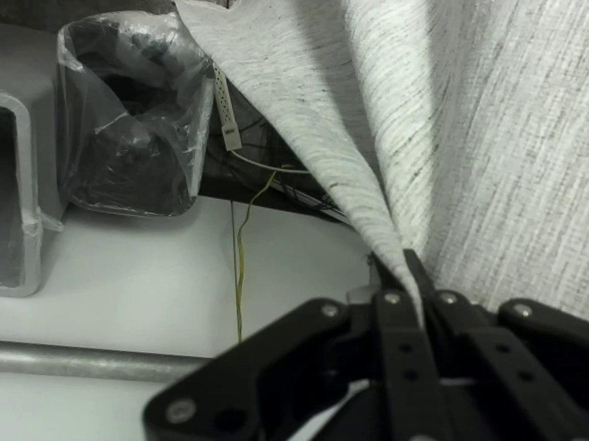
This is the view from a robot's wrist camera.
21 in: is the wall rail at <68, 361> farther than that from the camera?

yes

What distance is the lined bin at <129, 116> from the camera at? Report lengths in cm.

110.3 cm

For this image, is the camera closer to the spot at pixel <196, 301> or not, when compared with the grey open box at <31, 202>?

no

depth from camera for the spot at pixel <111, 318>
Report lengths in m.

0.918 m

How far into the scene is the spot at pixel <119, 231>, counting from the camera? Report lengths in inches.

46.7 in

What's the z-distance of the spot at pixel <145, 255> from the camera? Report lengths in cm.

112.5 cm

